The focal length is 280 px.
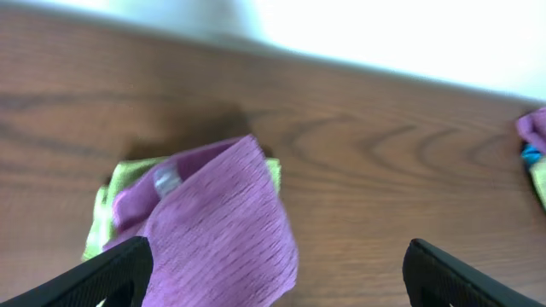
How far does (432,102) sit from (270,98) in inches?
10.15

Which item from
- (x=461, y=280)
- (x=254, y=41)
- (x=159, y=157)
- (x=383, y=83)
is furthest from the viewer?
(x=383, y=83)

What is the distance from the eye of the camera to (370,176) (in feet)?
1.17

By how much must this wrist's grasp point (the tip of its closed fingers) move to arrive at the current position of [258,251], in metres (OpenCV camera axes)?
(-0.013, 0.047, 0.132)

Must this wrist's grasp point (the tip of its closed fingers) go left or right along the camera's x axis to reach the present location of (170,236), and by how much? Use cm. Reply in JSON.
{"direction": "left", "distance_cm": 7.3}

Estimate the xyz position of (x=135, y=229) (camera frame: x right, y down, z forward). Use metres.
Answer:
(-0.105, 0.057, 0.207)

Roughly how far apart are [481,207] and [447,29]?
10.70 inches

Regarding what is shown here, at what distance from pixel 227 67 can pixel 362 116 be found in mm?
183

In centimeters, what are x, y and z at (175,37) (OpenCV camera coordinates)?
(-10.7, -12.5, 29.7)

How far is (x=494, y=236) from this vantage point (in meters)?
0.42

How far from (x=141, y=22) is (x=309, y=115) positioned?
20.9cm

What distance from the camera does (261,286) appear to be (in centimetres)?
22.1

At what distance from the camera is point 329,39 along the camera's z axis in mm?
337

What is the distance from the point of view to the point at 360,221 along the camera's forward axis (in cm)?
34.1

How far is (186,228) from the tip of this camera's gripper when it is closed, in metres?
0.13

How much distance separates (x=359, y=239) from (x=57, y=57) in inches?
14.59

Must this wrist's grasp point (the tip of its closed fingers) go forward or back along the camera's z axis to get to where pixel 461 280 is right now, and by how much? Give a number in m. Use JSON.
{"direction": "back", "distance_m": 0.028}

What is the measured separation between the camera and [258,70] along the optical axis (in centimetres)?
32.4

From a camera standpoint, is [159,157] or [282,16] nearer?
[159,157]

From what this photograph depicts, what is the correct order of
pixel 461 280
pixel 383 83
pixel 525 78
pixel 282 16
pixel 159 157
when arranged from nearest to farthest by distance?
pixel 461 280
pixel 159 157
pixel 282 16
pixel 383 83
pixel 525 78

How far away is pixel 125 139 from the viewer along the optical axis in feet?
0.87

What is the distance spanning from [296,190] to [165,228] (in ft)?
0.52

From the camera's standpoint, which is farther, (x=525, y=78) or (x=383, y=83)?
(x=525, y=78)

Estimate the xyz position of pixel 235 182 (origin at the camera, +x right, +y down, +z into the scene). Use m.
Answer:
(-0.032, 0.023, 0.228)

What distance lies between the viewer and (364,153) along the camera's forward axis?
14.09 inches

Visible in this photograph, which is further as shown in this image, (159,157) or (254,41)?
(254,41)

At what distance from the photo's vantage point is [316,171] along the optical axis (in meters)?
0.33
